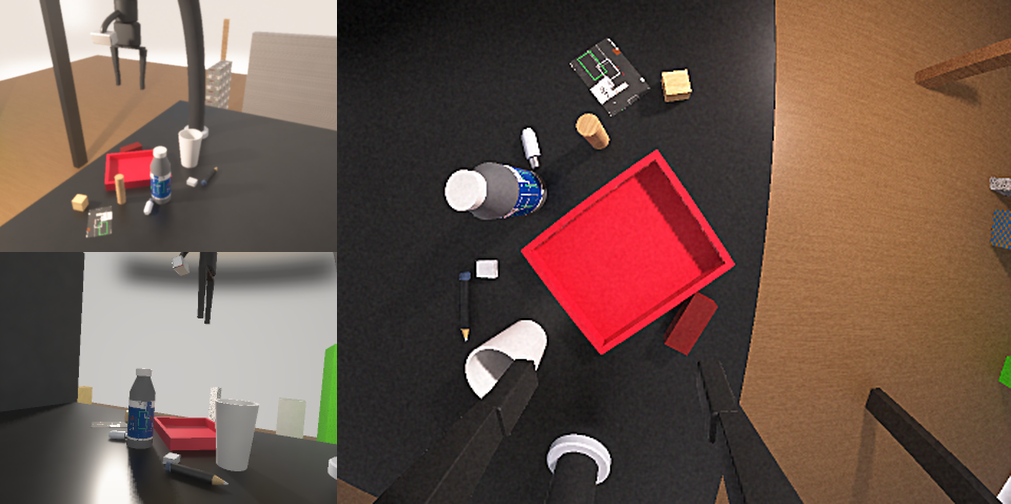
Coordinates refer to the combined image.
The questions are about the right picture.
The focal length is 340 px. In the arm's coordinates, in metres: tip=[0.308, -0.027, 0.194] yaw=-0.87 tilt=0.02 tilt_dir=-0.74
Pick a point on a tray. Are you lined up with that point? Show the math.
Tray: at (628, 254)
Going straight down, the gripper lands at: (635, 260)
Error right in the image: about -0.008 m
Error up in the image: about 0.009 m
Image right, in the arm's axes = (cos(yaw), sin(yaw)) = (cos(-0.87), sin(-0.87)) = (0.645, -0.764)
Image up, in the arm's axes = (-sin(yaw), cos(yaw)) = (0.764, 0.645)
Move = error right * image right + error up * image up = -0.008 * (0.645, -0.764) + 0.009 * (0.764, 0.645) = (0.002, 0.012) m
New position = tip + move = (0.308, -0.027) + (0.002, 0.012) = (0.310, -0.015) m
Distance to move = sqrt(0.002^2 + 0.012^2) = 0.012 m
Lined up (within 0.02 m)? 0.012 < 0.02, so yes
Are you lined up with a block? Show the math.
Block: at (690, 322)
Going straight down, the gripper lands at: (635, 260)
Error right in the image: about 0.059 m
Error up in the image: about -0.065 m
Image right, in the arm's axes = (cos(yaw), sin(yaw)) = (cos(-0.87), sin(-0.87)) = (0.645, -0.764)
Image up, in the arm's axes = (-sin(yaw), cos(yaw)) = (0.764, 0.645)
Move = error right * image right + error up * image up = 0.059 * (0.645, -0.764) + (-0.065) * (0.764, 0.645) = (-0.012, -0.087) m
New position = tip + move = (0.308, -0.027) + (-0.012, -0.087) = (0.296, -0.114) m
Distance to move = sqrt((-0.012)^2 + (-0.087)^2) = 0.088 m
Lined up (within 0.02 m)? 0.088 >= 0.02, so no
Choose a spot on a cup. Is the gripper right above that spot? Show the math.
Cup: at (495, 362)
Going straight down, the gripper lands at: (635, 260)
Error right in the image: about -0.159 m
Error up in the image: about -0.103 m
Image right, in the arm's axes = (cos(yaw), sin(yaw)) = (cos(-0.87), sin(-0.87)) = (0.645, -0.764)
Image up, in the arm's axes = (-sin(yaw), cos(yaw)) = (0.764, 0.645)
Move = error right * image right + error up * image up = -0.159 * (0.645, -0.764) + (-0.103) * (0.764, 0.645) = (-0.181, 0.055) m
New position = tip + move = (0.308, -0.027) + (-0.181, 0.055) = (0.127, 0.028) m
Distance to move = sqrt((-0.181)^2 + 0.055^2) = 0.189 m
Lined up (within 0.02 m)? 0.189 >= 0.02, so no
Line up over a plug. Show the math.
Plug: at (531, 148)
Going straight down, the gripper lands at: (635, 260)
Error right in the image: about -0.110 m
Error up in the image: about 0.127 m
Image right, in the arm's axes = (cos(yaw), sin(yaw)) = (cos(-0.87), sin(-0.87)) = (0.645, -0.764)
Image up, in the arm's axes = (-sin(yaw), cos(yaw)) = (0.764, 0.645)
Move = error right * image right + error up * image up = -0.110 * (0.645, -0.764) + 0.127 * (0.764, 0.645) = (0.026, 0.166) m
New position = tip + move = (0.308, -0.027) + (0.026, 0.166) = (0.334, 0.139) m
Distance to move = sqrt(0.026^2 + 0.166^2) = 0.168 m
Already lined up (within 0.02 m)? 0.168 >= 0.02, so no
